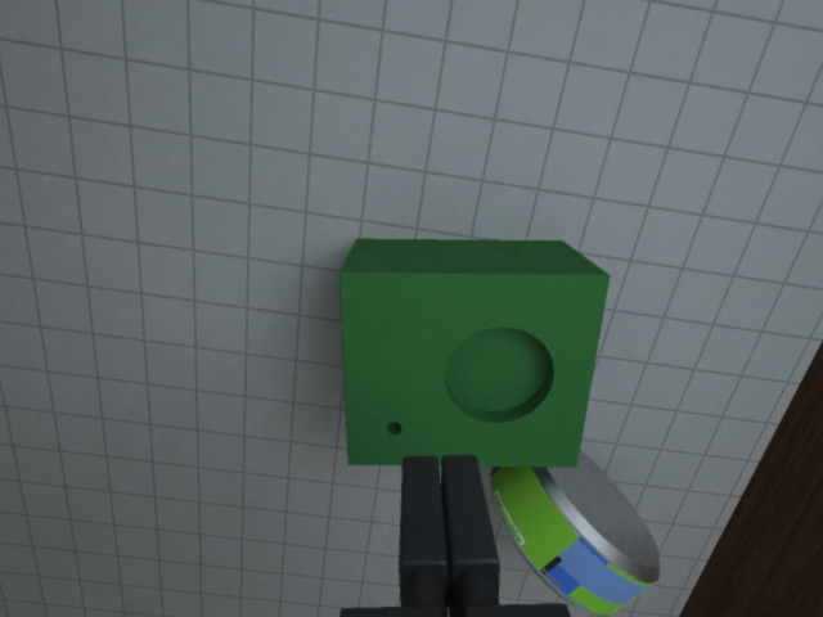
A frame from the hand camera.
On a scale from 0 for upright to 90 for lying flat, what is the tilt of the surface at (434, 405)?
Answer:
approximately 90 degrees
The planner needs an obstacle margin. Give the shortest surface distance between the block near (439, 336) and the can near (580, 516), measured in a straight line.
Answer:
approximately 0.005 m
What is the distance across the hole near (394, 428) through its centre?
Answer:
approximately 0.007 m
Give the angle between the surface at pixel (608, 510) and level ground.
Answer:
approximately 90 degrees
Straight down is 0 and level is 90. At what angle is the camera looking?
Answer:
approximately 21 degrees
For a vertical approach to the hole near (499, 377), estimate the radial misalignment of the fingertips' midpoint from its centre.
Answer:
approximately 0.028 m
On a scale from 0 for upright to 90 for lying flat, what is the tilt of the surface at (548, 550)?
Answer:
approximately 54 degrees
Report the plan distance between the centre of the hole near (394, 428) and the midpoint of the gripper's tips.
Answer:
approximately 0.030 m
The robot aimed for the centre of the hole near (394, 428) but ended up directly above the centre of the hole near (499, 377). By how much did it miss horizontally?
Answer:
approximately 0.050 m
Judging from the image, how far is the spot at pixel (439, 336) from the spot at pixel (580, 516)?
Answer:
approximately 0.100 m
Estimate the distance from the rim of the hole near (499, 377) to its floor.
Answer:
approximately 0.009 m
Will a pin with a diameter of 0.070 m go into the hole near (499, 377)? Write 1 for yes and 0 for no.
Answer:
0
